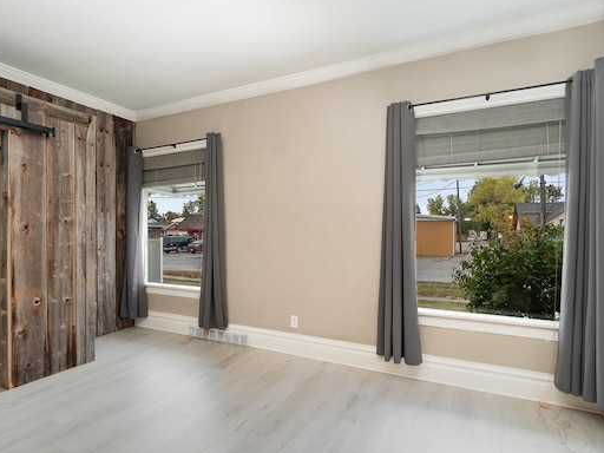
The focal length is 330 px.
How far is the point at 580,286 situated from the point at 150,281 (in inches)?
169

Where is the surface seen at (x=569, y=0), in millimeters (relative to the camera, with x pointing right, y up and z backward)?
(1707, 1441, -2089)

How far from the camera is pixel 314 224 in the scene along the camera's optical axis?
122 inches

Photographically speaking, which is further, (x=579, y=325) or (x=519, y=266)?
(x=519, y=266)

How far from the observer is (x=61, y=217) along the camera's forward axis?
2813 mm

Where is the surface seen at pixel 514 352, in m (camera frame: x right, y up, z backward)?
(1.54, -0.91, -2.36)

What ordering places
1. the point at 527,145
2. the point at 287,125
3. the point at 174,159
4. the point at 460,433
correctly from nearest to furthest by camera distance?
the point at 460,433
the point at 527,145
the point at 287,125
the point at 174,159

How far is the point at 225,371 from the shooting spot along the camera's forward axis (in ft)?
9.21

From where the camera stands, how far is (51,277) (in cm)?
273

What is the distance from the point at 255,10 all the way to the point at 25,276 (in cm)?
264

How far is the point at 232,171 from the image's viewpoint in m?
3.51

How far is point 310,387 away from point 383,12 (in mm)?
2760

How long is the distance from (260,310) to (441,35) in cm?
288

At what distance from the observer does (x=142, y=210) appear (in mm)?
4169

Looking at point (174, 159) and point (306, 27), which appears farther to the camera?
point (174, 159)

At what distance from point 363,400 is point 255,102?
2.89m

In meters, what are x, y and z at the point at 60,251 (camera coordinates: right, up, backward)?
(-2.04, -0.22, -2.80)

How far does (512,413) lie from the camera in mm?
2131

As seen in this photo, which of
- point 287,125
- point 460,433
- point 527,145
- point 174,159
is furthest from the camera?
point 174,159

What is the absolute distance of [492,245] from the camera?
258 centimetres

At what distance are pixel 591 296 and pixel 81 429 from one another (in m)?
3.18

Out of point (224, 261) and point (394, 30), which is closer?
point (394, 30)

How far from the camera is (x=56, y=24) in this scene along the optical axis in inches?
93.2
